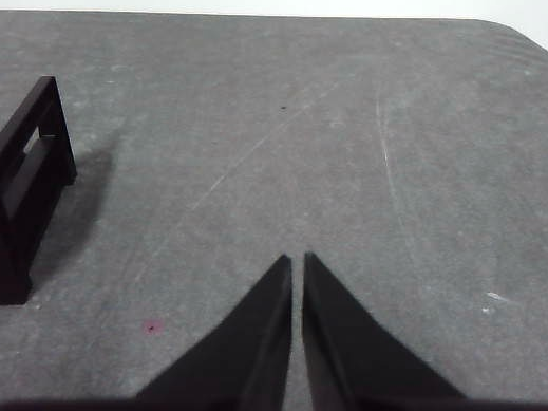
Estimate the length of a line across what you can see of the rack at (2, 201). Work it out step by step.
Physical span ≈ 10.1 cm
Edges: (13, 114), (13, 304)
Span in pixels = 304 - 114 = 190 px
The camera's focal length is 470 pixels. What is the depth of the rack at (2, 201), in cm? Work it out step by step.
Depth = focal length · physical span / span in pixels = 470 · 10.1 / 190 = 25.0 cm
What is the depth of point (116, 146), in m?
0.384
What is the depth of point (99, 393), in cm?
21.4
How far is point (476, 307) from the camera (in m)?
0.268
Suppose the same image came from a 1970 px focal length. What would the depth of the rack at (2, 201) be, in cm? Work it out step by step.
Depth = focal length · physical span / span in pixels = 1970 · 10.1 / 190 = 104.7 cm
